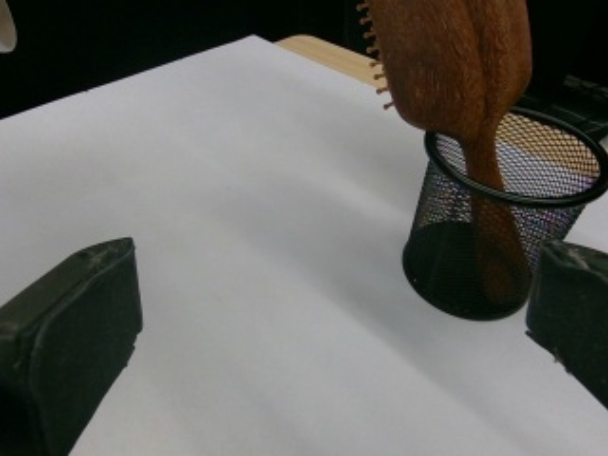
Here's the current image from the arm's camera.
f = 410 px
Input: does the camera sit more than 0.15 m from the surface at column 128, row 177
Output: Yes
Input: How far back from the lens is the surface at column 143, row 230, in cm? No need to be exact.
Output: About 31 cm
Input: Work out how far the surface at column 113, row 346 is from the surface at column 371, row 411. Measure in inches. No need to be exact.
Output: About 7 in
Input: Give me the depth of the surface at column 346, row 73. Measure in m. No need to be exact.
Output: About 0.53 m
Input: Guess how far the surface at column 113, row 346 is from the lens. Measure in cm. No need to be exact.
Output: About 7 cm
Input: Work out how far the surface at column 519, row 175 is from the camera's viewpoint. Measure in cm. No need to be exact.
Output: About 26 cm
